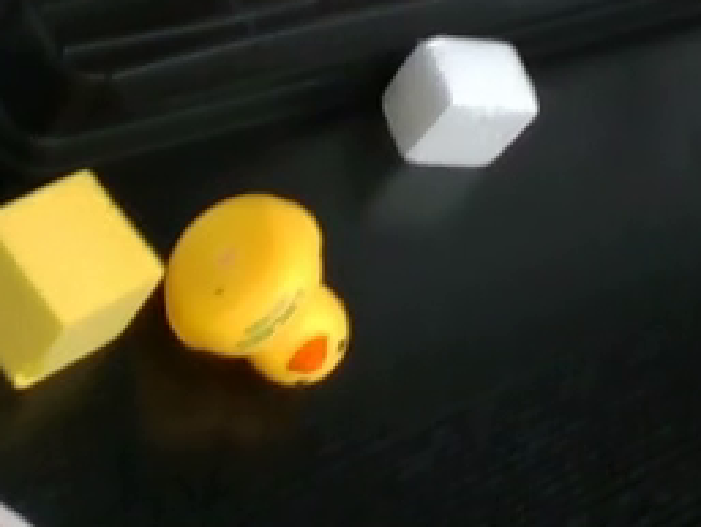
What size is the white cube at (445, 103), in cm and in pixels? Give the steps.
True size ≈ 4.9 cm
Edge pixels: (383, 103), (535, 103)
Size in the image = 535 - 383 = 152 px
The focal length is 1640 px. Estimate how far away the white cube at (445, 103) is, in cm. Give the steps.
Distance = focal length × true size / size in the image = 1640 × 4.9 / 152 = 52.9 cm
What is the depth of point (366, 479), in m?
0.452
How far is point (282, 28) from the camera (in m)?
0.517
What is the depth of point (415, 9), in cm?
55.1
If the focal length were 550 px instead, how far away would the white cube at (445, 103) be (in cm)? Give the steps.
Distance = focal length × true size / size in the image = 550 × 4.9 / 152 = 17.7 cm
